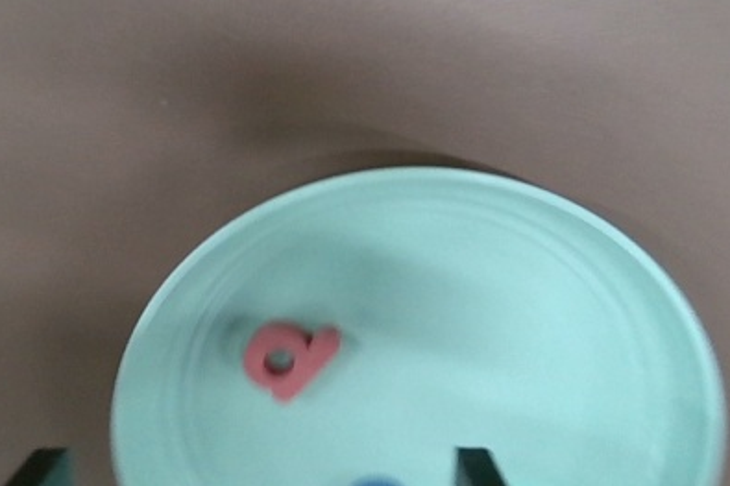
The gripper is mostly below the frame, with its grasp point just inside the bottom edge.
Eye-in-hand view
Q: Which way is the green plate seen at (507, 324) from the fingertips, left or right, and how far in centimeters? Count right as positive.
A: +7.6
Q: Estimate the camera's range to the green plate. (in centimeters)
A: 23.8
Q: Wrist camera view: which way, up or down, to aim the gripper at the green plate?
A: up
